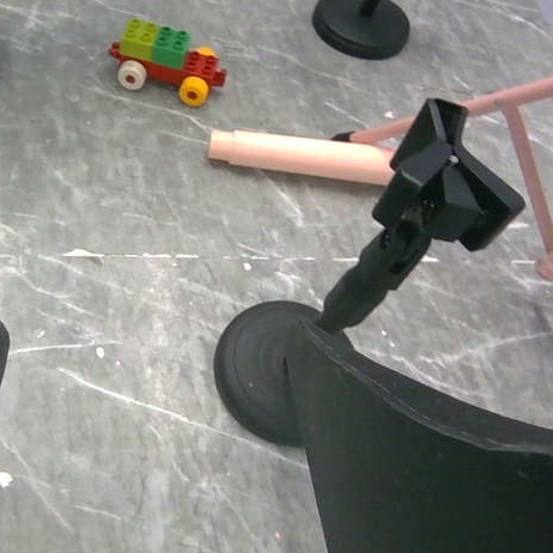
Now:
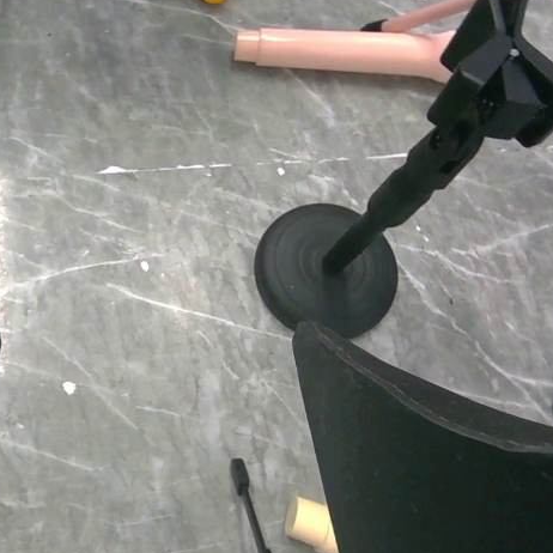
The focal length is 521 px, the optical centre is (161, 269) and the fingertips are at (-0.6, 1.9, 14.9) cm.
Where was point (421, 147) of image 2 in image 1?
[372, 246]
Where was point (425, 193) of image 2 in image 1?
[379, 293]
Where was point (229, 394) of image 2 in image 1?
[177, 498]
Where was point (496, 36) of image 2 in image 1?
[436, 143]
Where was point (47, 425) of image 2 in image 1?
out of view
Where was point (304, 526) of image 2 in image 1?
out of view
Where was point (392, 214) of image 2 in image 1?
[347, 313]
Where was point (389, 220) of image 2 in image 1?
[346, 319]
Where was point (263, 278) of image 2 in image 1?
[222, 373]
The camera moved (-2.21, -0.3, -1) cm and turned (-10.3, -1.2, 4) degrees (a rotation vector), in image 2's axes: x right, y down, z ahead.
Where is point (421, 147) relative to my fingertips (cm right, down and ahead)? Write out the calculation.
Same point in image 1: (372, 246)
Lens distortion: small
With the camera's turn undone = (372, 246) rotated by (10.3, 1.2, -4) degrees = (385, 134)
Parallax in x = 385 - 421 = -36 px
Pixels from centre = 385 - 161 = 224 px
Depth = (focal length × move right - pixels from centre × move ahead) / parallax = (521 × (-2.21) - 224 × (-1)) / (-36) = (-1151.41 - (-224)) / (-36) = -927.41 / (-36) = 25.8 cm
Right of the camera = (x - centre x) × depth / focal length = (421 - 161) × 25.8 / 521 = 12.9 cm
Down from the camera = (y - centre y) × depth / focal length = (147 - 269) × 25.8 / 521 = -6.0 cm
Offset = (right, down, depth) - fingertips = (12.9, -6.0, 25.8) - (-0.6, 1.9, 14.9) = (13.5, -7.9, 10.9) cm
Would closing now pinch that exact spot? no
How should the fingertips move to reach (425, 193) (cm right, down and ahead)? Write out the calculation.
Same point in image 1: (379, 293)
Lens distortion: small
With the camera's turn undone = (379, 293) rotated by (10.3, 1.2, -4) degrees = (392, 183)
Parallax in x = 392 - 425 = -33 px
Pixels from centre = 392 - 161 = 231 px
Depth = (focal length × move right - pixels from centre × move ahead) / parallax = (521 × (-2.21) - 231 × (-1)) / (-33) = (-1151.41 - (-231)) / (-33) = -920.41 / (-33) = 27.9 cm
Right of the camera = (x - centre x) × depth / focal length = (425 - 161) × 27.9 / 521 = 14.1 cm
Down from the camera = (y - centre y) × depth / focal length = (193 - 269) × 27.9 / 521 = -4.1 cm
Offset = (right, down, depth) - fingertips = (14.1, -4.1, 27.9) - (-0.6, 1.9, 14.9) = (14.7, -6.0, 13.0) cm
Would closing now pinch that exact spot? no
